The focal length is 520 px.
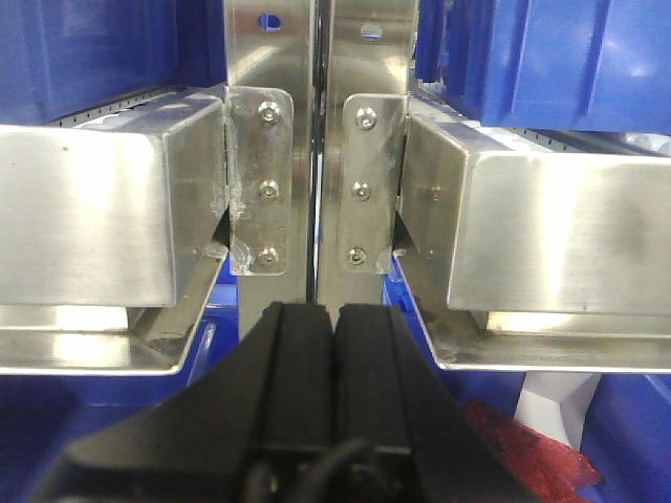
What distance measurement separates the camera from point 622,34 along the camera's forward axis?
45.8cm

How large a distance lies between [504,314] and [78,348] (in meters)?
0.196

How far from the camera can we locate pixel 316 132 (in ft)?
1.065

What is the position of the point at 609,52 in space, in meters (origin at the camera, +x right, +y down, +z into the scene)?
(0.254, -0.155, 0.462)

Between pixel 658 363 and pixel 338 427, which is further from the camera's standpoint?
pixel 658 363

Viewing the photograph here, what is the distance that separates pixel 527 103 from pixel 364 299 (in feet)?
0.806

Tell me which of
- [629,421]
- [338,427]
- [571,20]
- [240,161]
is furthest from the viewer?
[629,421]

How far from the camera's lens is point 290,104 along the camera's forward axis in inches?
11.89

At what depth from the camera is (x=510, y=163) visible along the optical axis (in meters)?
0.197

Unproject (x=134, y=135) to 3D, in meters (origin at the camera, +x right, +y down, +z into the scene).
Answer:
(-0.066, -0.032, 0.182)

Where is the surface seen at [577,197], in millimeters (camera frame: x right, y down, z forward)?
(98, -12, 201)

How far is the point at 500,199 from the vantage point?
20.2 cm

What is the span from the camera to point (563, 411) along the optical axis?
3.000 feet

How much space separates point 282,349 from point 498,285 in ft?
0.462

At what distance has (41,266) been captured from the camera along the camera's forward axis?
195 mm

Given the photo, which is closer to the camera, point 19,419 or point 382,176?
point 382,176

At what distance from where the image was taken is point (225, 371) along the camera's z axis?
0.289 ft

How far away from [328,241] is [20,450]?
2.297 ft

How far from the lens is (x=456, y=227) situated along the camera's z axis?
0.208 m

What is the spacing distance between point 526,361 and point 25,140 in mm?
221

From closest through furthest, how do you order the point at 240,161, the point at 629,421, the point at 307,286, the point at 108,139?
the point at 108,139 → the point at 240,161 → the point at 307,286 → the point at 629,421

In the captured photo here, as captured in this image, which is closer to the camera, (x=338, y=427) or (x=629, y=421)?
(x=338, y=427)

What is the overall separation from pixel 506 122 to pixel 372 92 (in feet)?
0.727
